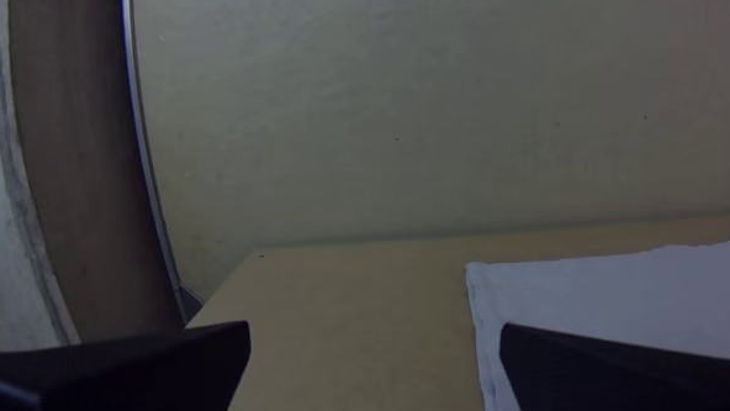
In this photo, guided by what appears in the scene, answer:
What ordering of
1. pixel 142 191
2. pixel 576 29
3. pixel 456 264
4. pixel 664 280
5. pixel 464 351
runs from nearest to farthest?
pixel 464 351 < pixel 664 280 < pixel 456 264 < pixel 576 29 < pixel 142 191

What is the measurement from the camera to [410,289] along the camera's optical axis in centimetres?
39.7

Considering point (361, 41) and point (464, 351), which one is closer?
point (464, 351)

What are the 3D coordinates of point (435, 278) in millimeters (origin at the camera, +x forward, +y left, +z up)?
(413, -70, -72)

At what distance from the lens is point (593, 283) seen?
0.347m

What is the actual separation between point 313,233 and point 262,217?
81 mm

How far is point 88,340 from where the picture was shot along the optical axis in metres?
0.493

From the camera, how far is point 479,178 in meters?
0.560

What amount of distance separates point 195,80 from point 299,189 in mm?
223

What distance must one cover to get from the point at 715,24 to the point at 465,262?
0.547 meters

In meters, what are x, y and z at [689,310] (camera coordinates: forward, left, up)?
(0.277, -0.277, -0.087)

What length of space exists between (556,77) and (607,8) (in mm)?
133

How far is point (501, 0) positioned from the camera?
490mm

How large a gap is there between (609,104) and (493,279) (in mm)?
322

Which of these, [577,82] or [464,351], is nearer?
[464,351]

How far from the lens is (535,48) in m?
0.501

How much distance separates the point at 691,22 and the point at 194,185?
79.3 centimetres

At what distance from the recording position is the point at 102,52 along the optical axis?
21.13 inches

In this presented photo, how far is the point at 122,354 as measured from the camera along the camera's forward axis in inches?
2.29

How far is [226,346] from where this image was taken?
0.285 ft

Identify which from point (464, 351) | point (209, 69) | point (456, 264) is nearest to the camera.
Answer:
point (464, 351)

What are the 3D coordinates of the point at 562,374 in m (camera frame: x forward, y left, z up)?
(0.073, -0.039, -0.033)

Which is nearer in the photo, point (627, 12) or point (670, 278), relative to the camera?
point (670, 278)
